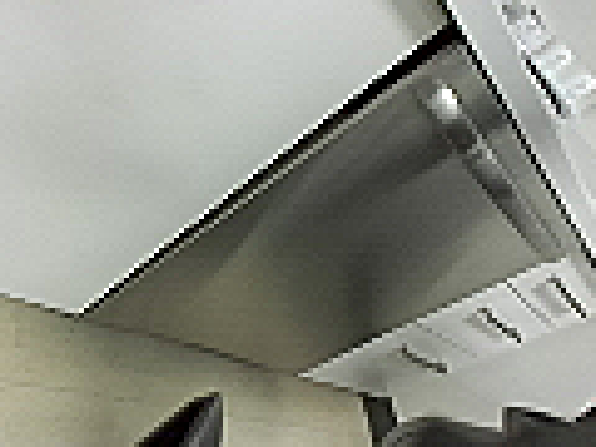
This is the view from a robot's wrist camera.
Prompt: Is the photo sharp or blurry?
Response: It is blurry and low in detail.

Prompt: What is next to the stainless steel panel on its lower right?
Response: A stack of white drawers with dark handles is next to it.

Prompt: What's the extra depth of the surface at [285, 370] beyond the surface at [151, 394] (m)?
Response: The gap is 0.246 m.

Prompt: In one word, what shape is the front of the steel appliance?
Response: Rectangular

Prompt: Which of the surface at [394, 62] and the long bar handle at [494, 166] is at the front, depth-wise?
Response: Should be the surface at [394, 62].

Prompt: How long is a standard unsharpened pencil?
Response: A standard unsharpened pencil is about 19 centimetres long.

